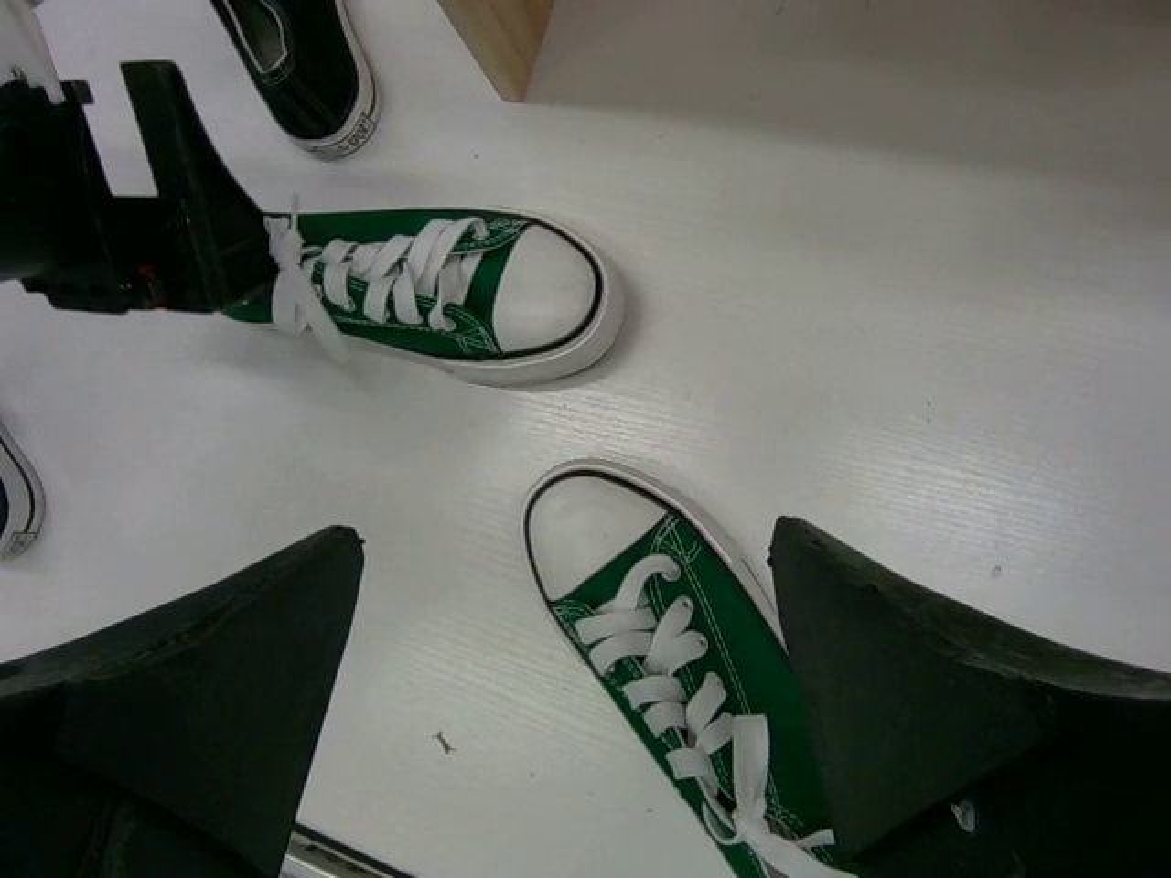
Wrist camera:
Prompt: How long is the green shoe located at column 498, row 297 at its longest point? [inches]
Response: 6.8 inches

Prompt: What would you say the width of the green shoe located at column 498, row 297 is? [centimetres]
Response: 7.9 centimetres

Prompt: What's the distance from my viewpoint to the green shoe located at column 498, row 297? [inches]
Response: 14.3 inches

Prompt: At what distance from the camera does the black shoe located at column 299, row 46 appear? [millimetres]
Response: 397 millimetres

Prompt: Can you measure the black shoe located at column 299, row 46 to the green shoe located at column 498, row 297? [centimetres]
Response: 19.1 centimetres

